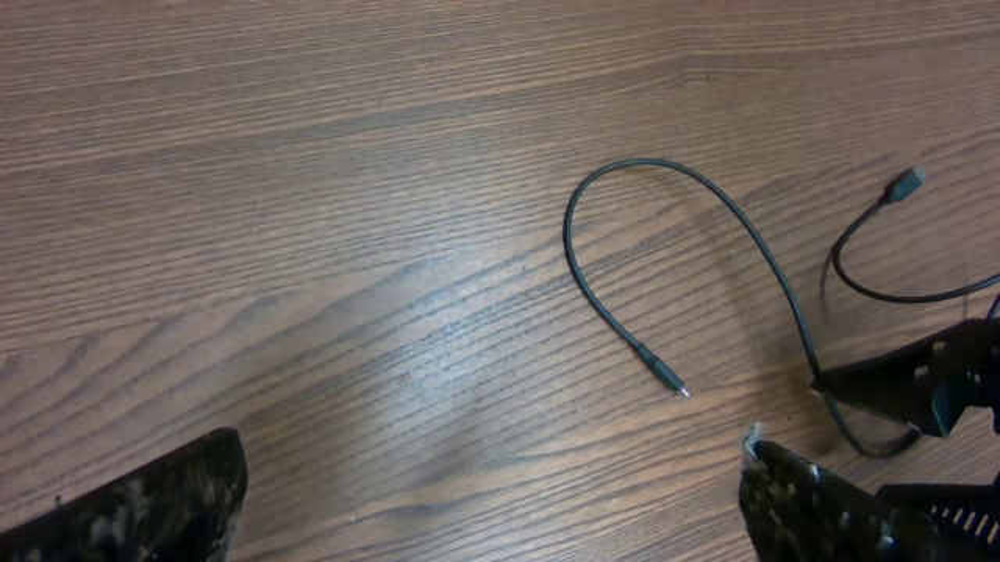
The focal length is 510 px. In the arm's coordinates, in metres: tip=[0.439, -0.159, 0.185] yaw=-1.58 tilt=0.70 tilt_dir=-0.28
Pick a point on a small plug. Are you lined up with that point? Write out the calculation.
Small plug: pixel (658, 367)
Spot straight below the gripper: (420, 415)
Offset right in the image ≈ 0.142 m
Offset up in the image ≈ 0.029 m
Image right, in the arm's axes = (cos(yaw), sin(yaw)) = (cos(-1.58), sin(-1.58)) = (-0.009, -1.000)
Image up, in the arm's axes = (-sin(yaw), cos(yaw)) = (1.000, -0.009)
Move = offset right * image right + offset up * image up = 0.142 * (-0.009, -1.000) + 0.029 * (1.000, -0.009) = (0.028, -0.142) m
New position = tip + move = (0.439, -0.159) + (0.028, -0.142) = (0.467, -0.301) m
Length of the move = sqrt(0.028^2 + (-0.142)^2) = 0.145 m
Lined up (within 0.02 m)? 0.145 >= 0.02, so no
